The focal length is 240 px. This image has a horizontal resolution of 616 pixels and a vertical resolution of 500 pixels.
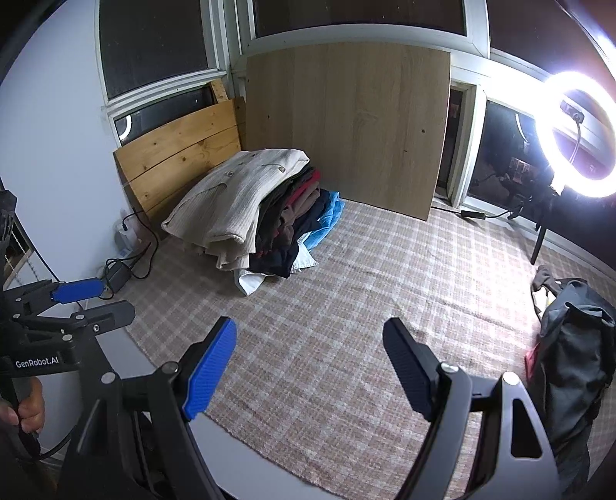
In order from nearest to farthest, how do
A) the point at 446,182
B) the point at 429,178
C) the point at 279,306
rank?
1. the point at 279,306
2. the point at 429,178
3. the point at 446,182

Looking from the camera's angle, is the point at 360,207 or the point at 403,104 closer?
the point at 403,104

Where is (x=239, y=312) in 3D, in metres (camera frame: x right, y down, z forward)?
(-0.111, 0.090, 0.364)

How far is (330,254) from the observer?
44.3cm

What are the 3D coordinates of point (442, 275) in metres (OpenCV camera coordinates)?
(0.242, 0.036, 0.381)

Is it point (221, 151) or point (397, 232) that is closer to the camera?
point (397, 232)

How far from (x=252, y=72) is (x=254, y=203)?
48.8 centimetres

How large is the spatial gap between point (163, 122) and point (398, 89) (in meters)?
0.597

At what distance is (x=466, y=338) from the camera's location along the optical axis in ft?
0.949

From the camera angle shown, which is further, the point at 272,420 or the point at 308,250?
the point at 308,250

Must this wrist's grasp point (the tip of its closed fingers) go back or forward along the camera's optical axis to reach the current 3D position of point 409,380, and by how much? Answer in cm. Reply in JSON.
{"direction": "back", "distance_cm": 5.3}

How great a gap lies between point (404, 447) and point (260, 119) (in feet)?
2.549

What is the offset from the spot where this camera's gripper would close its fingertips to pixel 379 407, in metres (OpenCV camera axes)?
(0.087, 0.151, 0.113)

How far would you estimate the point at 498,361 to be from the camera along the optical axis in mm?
250

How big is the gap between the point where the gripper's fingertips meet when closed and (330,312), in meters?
0.231

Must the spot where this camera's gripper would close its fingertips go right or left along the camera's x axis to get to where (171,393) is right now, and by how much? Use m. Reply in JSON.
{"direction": "left", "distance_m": 0.044}

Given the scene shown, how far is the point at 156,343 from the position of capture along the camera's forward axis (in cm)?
32.1

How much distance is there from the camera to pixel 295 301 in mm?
373

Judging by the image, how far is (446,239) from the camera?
44.9 centimetres

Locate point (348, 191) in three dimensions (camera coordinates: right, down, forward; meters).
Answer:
(0.099, -0.159, 0.572)

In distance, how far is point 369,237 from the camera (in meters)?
0.470

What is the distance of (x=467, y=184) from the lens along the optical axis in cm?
49.0

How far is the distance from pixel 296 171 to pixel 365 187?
19.4 centimetres

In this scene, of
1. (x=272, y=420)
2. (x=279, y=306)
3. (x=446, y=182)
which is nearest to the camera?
(x=272, y=420)

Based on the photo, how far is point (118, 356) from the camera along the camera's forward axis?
0.973 ft

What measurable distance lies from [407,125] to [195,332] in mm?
565

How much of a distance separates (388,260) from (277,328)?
0.230 meters
